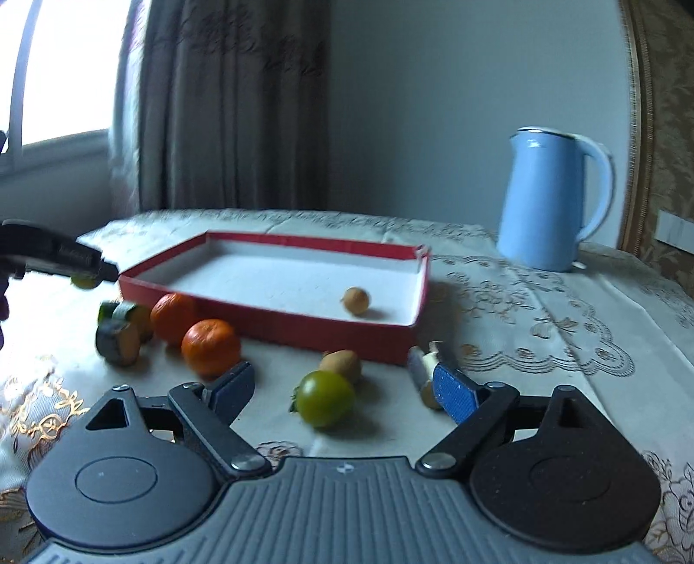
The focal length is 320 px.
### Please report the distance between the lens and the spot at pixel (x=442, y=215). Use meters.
1.200

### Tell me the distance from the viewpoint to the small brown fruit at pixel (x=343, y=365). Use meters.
0.204

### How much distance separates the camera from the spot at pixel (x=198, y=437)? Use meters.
0.064

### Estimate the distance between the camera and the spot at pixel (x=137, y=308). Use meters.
0.245

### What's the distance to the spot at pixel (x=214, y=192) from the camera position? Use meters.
0.993

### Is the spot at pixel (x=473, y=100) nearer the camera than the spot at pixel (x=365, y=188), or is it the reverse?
spot at pixel (x=473, y=100)

